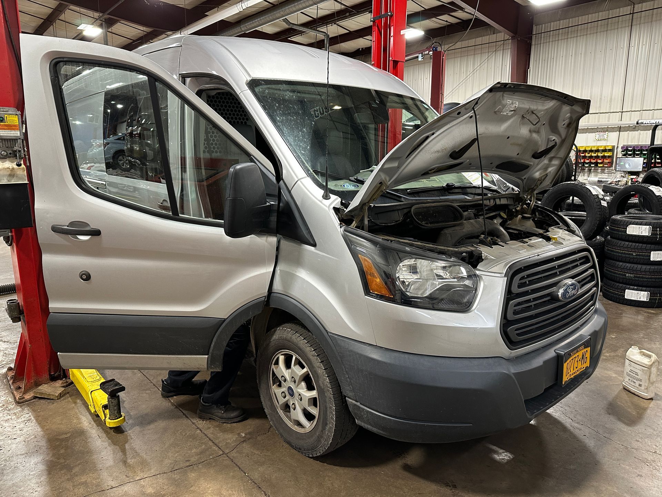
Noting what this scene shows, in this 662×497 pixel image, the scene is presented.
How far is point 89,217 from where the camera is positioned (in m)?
1.97

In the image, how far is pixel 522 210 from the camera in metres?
2.73

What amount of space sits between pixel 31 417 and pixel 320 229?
209 centimetres

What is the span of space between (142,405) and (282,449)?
970mm

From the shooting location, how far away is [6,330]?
3.90m

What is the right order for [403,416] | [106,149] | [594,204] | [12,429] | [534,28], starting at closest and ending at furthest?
[403,416], [106,149], [12,429], [594,204], [534,28]

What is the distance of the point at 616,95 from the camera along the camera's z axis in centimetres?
1034

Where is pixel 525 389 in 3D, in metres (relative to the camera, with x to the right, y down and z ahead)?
(0.74, 0.53, 1.74)

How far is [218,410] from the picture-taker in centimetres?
249

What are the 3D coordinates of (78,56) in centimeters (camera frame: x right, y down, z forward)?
(-106, -80, 191)

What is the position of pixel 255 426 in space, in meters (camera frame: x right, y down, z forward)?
(-0.41, 0.96, 2.46)

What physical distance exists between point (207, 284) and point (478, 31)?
1233 cm

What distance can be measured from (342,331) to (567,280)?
100 cm

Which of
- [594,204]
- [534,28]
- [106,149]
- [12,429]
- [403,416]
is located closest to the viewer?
[403,416]

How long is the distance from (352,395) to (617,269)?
424 centimetres

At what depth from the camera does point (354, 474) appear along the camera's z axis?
2086 millimetres

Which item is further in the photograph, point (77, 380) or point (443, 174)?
point (77, 380)

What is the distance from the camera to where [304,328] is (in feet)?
6.68

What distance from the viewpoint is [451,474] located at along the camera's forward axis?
209cm

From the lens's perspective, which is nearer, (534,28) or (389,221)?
(389,221)

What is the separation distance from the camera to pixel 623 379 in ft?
9.94

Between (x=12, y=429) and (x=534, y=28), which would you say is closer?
(x=12, y=429)

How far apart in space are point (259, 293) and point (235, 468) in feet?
2.70
